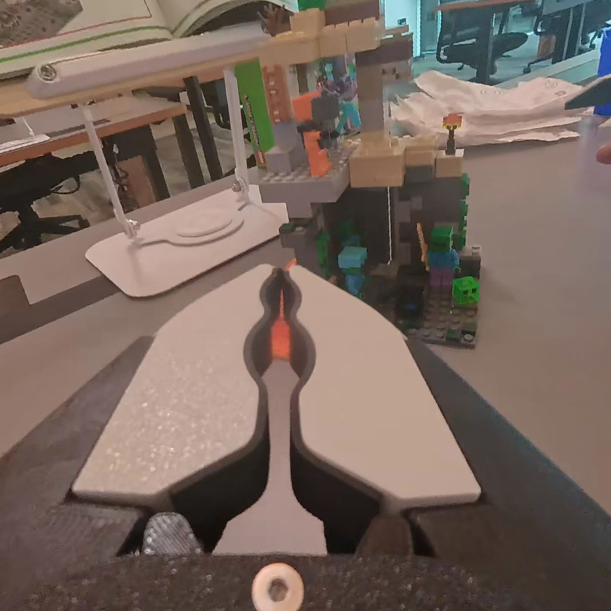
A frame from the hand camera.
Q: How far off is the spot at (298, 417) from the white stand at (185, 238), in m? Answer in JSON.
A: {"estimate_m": 0.379}
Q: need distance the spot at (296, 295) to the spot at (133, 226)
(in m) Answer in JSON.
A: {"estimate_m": 0.367}
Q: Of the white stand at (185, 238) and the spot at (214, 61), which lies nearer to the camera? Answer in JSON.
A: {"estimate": "spot at (214, 61)"}
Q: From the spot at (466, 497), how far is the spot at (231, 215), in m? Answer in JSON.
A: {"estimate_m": 0.425}
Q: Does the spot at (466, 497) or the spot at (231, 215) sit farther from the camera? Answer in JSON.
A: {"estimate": "spot at (231, 215)"}
